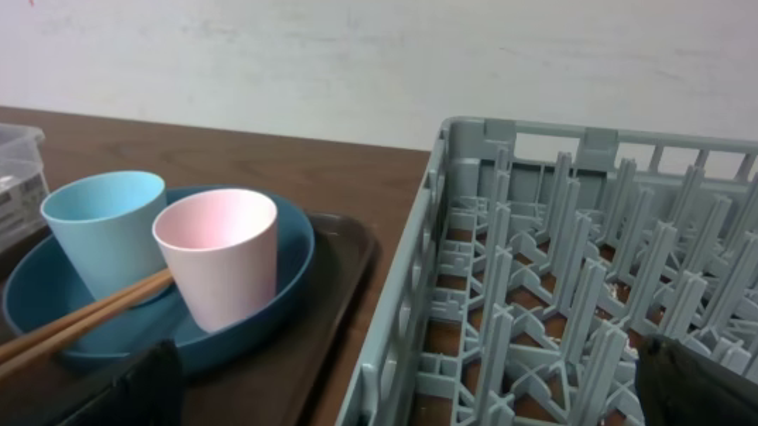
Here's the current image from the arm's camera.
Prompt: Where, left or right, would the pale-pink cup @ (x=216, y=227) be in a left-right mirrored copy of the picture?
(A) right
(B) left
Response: (A)

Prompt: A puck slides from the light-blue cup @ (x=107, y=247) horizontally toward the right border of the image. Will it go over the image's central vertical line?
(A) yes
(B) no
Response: (A)

